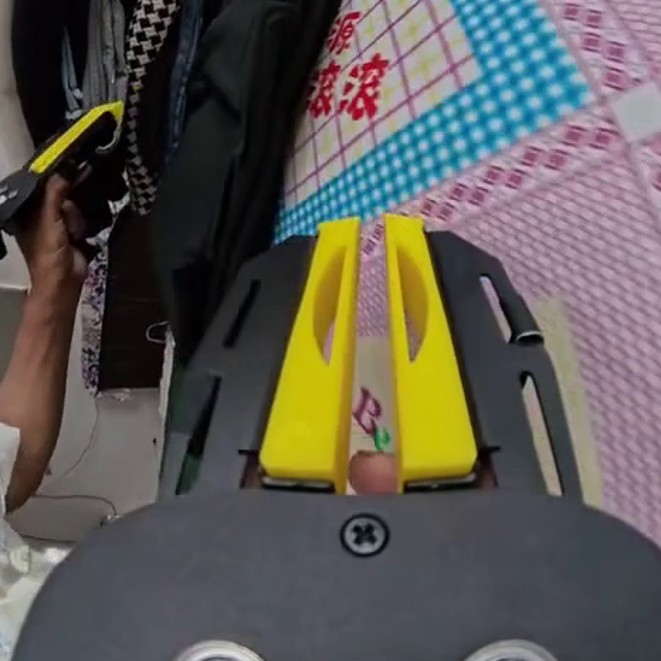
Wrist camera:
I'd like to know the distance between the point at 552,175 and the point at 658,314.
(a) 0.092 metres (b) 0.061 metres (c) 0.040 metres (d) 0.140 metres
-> b
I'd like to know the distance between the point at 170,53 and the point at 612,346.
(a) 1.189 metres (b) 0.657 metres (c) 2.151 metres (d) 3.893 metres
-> b
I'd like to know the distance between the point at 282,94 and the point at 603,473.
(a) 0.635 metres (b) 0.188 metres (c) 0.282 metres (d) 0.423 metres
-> c
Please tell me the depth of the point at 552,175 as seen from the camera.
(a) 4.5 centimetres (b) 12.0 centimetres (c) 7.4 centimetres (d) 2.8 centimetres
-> b
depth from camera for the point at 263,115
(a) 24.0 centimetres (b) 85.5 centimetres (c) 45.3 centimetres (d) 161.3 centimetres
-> a
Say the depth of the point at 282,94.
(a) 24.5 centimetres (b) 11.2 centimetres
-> a
